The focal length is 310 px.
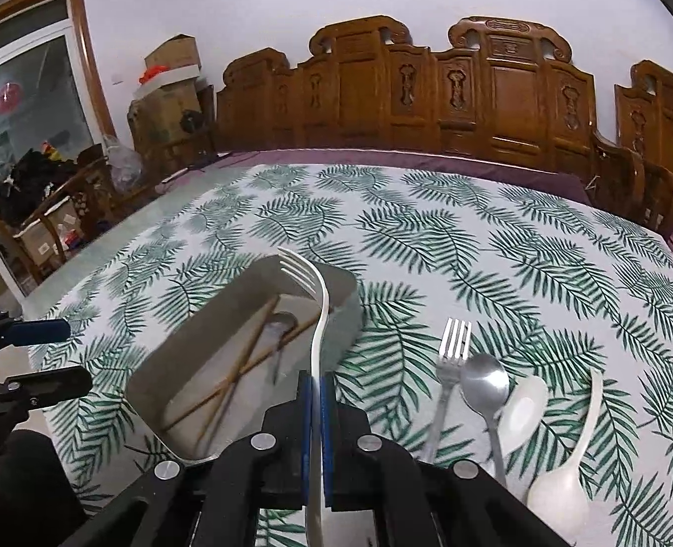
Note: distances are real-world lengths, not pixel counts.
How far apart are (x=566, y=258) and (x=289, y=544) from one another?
0.454 meters

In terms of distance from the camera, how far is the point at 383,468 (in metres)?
0.065

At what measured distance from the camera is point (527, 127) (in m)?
0.939

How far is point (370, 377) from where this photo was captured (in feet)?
0.807

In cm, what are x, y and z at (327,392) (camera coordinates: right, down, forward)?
(-0.3, 4.2, 10.3)

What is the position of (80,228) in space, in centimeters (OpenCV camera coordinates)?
(-108.8, -23.3, 97.3)

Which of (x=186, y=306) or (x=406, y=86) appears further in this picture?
(x=406, y=86)

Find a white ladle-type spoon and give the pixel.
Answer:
[567, 479]

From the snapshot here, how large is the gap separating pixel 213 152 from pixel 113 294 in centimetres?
175.2

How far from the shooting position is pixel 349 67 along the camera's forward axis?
48.72 inches

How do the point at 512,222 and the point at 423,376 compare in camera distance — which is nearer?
the point at 423,376

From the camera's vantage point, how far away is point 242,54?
1.517 m

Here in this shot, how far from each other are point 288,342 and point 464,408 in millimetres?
171

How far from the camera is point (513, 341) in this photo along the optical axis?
25.3 cm

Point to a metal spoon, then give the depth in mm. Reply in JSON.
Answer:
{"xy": [485, 384], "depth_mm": 205}

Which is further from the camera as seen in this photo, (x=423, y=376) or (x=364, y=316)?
(x=364, y=316)

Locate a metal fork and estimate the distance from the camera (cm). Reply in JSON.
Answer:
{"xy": [448, 368], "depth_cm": 24.0}

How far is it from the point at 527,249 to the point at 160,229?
71.5 centimetres

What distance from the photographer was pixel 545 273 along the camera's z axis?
0.323 metres

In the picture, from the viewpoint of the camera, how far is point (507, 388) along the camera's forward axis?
0.657 feet
